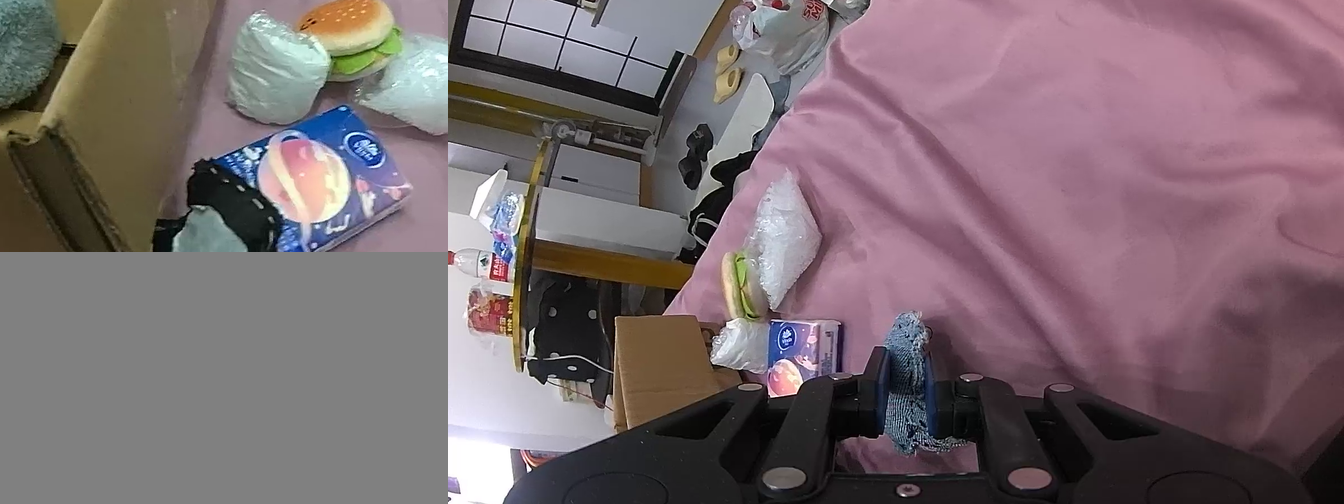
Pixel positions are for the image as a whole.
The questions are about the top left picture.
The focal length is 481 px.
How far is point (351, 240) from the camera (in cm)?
19.0
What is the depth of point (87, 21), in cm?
23.2
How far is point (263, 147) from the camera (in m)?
0.186
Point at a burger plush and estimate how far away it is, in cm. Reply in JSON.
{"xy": [355, 33], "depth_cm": 20.2}
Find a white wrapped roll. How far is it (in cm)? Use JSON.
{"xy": [276, 66], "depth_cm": 19.8}
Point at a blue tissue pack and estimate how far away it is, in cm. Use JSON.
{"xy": [322, 189], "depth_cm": 18.0}
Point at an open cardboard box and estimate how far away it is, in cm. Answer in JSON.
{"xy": [154, 2], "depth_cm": 12.9}
